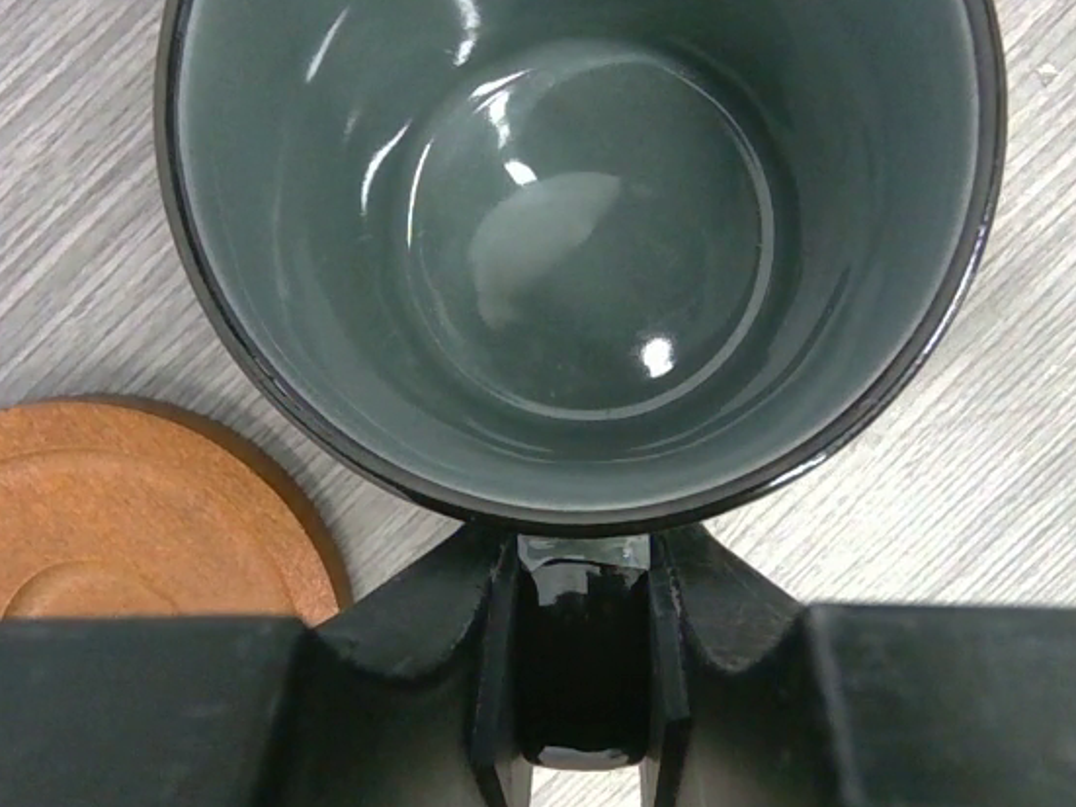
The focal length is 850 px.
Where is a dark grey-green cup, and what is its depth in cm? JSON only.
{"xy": [579, 151], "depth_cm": 16.0}
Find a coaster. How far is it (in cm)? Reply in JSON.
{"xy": [79, 509], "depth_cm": 17.6}
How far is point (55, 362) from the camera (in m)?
0.183
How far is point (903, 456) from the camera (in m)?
0.196
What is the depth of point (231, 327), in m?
0.090
